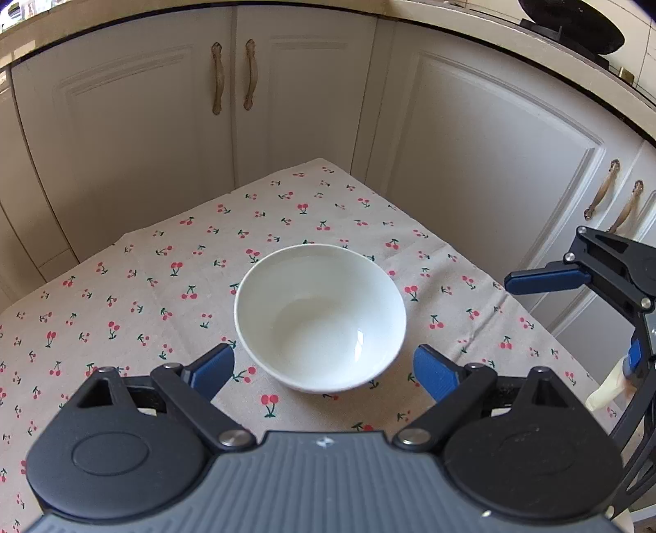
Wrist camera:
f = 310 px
The distance between the lens and pixel (x=200, y=351) is 8.2 in.
Straight-line distance, the white cupboard doors at (x=135, y=135) to pixel (x=122, y=202): 4.9 in.
In camera coordinates, the white cupboard doors at (x=135, y=135) has a depth of 15.6 in.
The cherry tablecloth at (x=123, y=312) appears at a camera distance of 8.7 in.
The Euclidean distance from the white bowl at (x=321, y=318) to the cherry tablecloth at (x=123, y=312) measures 6.7 in.
